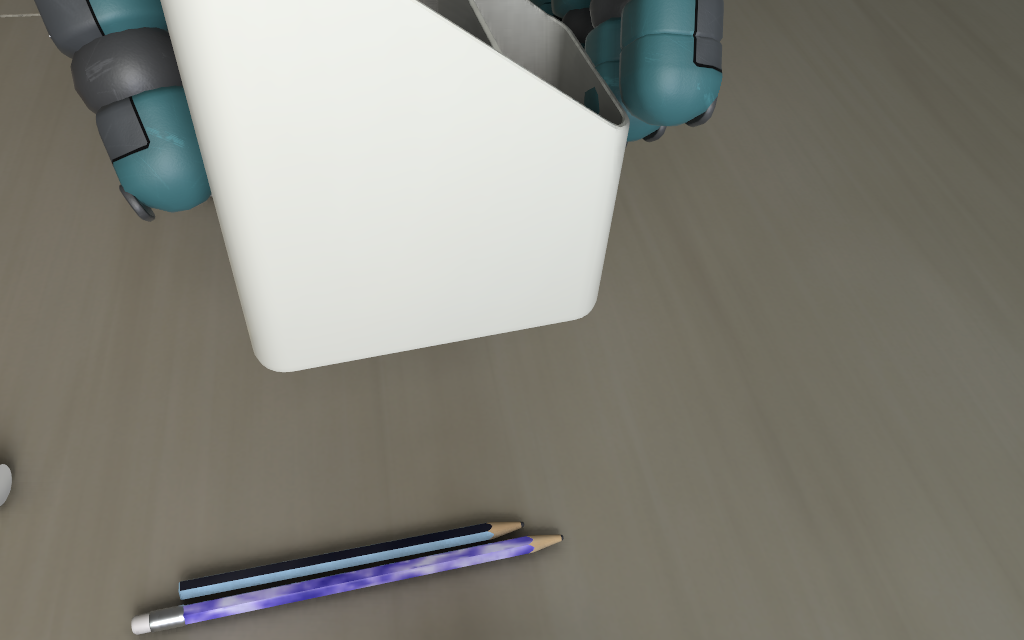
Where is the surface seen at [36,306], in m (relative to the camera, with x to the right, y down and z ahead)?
(-0.224, -0.006, 0.405)

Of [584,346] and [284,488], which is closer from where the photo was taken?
[284,488]

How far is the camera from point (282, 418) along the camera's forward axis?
36.8 centimetres

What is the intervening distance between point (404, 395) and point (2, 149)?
29.3 cm

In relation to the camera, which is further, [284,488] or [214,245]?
[214,245]

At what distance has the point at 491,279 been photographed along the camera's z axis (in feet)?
0.79

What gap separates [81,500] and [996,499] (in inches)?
14.58

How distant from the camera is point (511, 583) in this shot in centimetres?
32.2

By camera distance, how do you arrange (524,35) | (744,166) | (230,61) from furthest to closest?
(744,166)
(524,35)
(230,61)

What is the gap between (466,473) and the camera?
354mm

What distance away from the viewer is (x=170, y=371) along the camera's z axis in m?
0.38

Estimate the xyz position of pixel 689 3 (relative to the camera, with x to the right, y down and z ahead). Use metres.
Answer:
(0.043, -0.076, 0.207)

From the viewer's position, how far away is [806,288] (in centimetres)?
43.9

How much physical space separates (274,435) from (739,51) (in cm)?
42.4

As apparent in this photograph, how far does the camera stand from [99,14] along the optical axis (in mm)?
210

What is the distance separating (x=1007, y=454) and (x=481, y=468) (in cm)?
22.8

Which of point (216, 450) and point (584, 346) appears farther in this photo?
point (584, 346)

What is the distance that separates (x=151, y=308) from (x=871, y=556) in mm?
335

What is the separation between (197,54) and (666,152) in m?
0.38

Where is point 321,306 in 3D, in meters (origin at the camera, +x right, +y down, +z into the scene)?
(-0.051, -0.004, 0.231)

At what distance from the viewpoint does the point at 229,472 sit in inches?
13.72

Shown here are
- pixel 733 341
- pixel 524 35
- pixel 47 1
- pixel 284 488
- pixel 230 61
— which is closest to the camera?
pixel 230 61

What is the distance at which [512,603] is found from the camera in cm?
31.6
